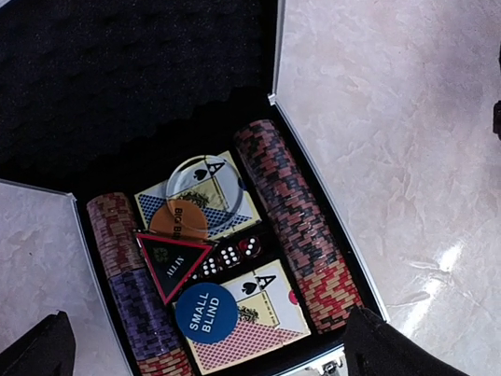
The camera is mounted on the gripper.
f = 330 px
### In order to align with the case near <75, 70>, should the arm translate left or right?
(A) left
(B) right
A

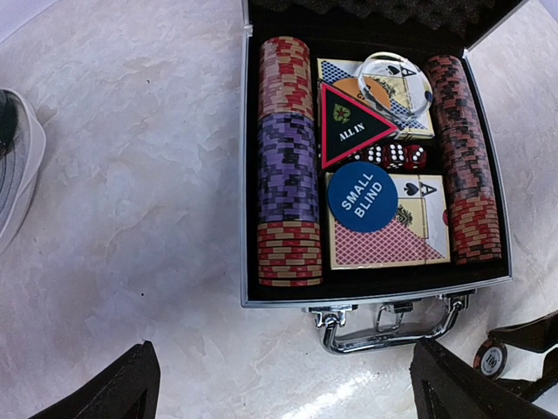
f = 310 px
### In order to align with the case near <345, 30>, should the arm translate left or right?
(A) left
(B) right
B

